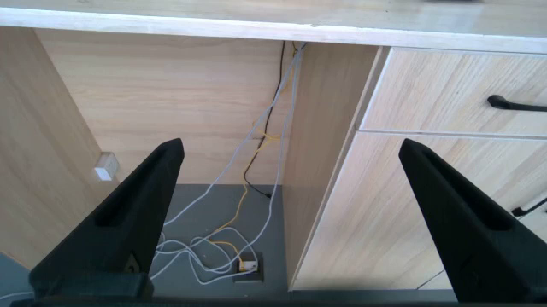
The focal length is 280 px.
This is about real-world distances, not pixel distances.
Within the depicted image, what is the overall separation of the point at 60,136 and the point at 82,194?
0.758 feet

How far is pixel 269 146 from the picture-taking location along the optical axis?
1.138 metres

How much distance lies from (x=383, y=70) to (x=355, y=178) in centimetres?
21.4

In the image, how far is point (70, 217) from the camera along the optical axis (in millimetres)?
967

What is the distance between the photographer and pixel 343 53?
46.3 centimetres

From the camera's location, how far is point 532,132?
0.426 meters

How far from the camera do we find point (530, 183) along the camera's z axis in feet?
1.718

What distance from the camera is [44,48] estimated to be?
835 mm

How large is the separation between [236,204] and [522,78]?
1054 mm

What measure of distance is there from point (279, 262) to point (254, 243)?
125 mm

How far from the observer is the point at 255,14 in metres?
0.305

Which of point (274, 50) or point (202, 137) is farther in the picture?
point (202, 137)

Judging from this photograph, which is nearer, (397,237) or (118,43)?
(397,237)

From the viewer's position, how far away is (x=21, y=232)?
2.577 ft

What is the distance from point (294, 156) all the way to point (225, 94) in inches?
12.30

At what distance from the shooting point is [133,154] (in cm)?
117.2

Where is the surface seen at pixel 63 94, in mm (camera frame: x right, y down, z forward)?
(-675, -208, 920)

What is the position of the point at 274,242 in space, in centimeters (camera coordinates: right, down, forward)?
(0.6, 34.0, 115.7)

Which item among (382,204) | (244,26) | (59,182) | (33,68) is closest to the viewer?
(244,26)

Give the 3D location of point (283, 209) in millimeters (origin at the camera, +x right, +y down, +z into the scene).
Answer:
(44, 221, 1245)

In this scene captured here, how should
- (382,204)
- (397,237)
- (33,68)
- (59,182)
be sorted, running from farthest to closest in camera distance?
(59,182) > (33,68) > (397,237) > (382,204)

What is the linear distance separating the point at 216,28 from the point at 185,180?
1.084 m

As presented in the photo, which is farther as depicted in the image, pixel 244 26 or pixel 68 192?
pixel 68 192
